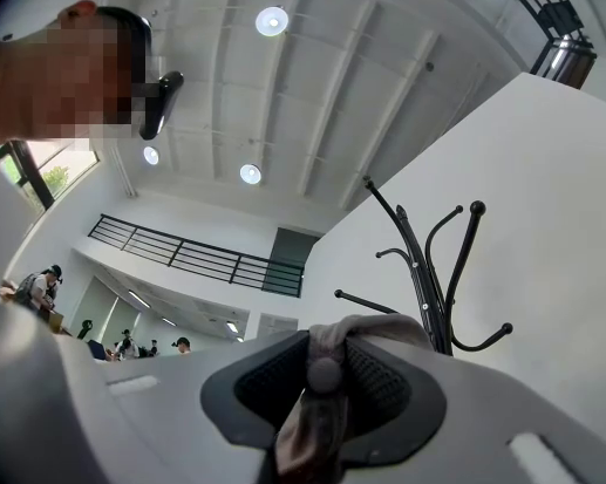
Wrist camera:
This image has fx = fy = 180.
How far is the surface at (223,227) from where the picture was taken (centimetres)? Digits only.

487.1

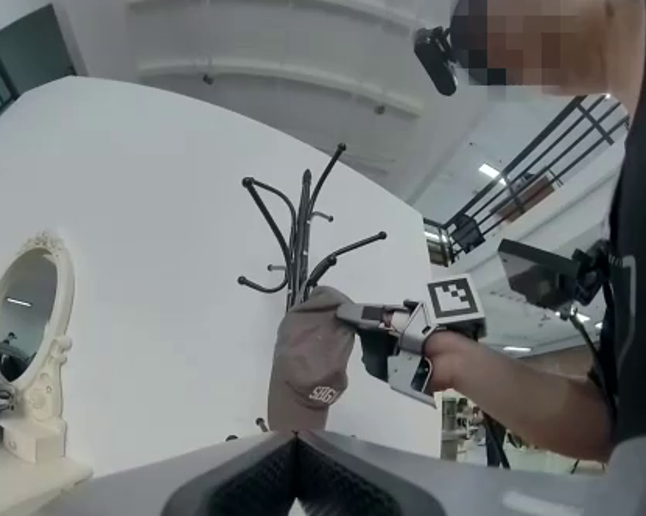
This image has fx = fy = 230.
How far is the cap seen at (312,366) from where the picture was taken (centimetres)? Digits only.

32.8

